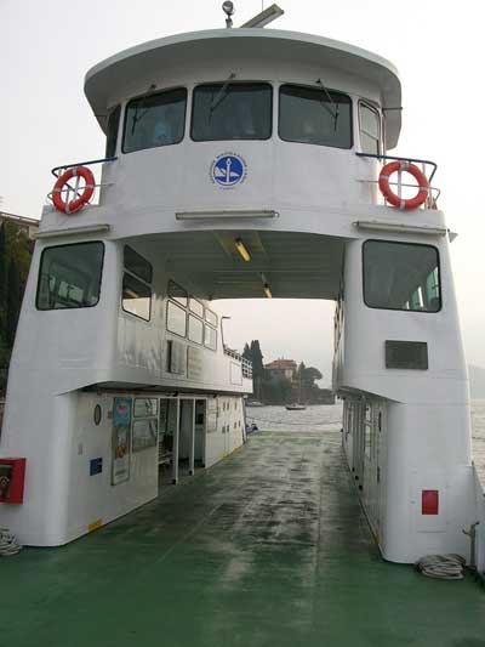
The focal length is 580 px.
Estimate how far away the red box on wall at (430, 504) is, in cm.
663.3
